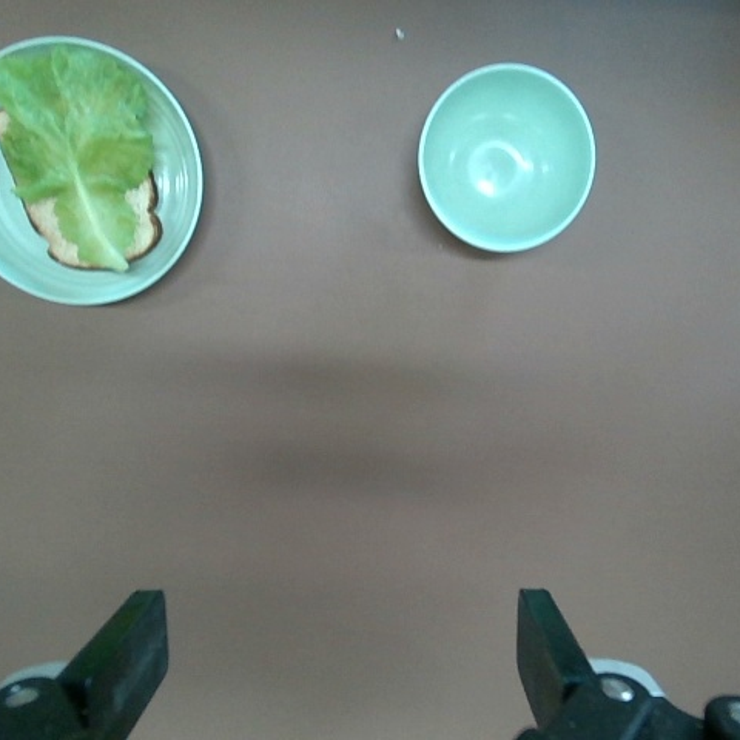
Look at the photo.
Query: Do you know how wide the mint-green ceramic bowl at 507,142 is?
A: 13.3 cm B: 8.0 cm
Result: A: 13.3 cm
